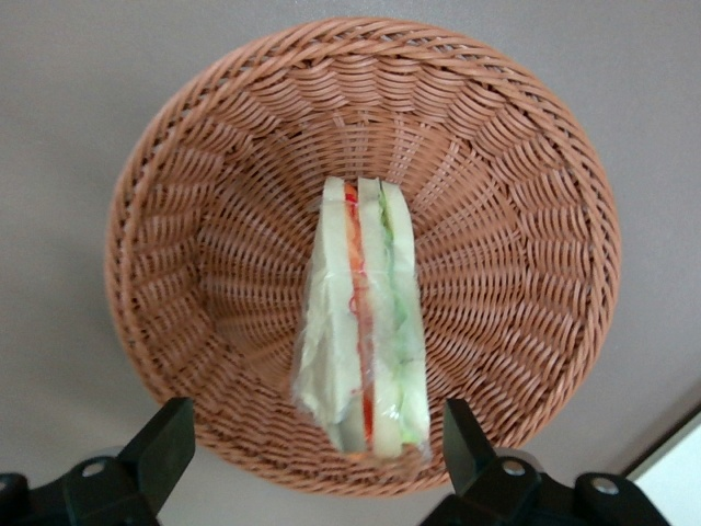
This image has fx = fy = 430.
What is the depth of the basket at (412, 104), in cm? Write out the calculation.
Real size ≈ 28.7 cm
Edges: (137, 369), (587, 141)
Size in the image = √((587 - 137)² + (369 - 141)²) = 504 px
Distance = focal length · real size / size in the image = 430 · 28.7 / 504 = 24.5 cm
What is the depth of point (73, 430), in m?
0.348
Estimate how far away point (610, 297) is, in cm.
24.3
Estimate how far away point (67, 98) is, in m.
0.259
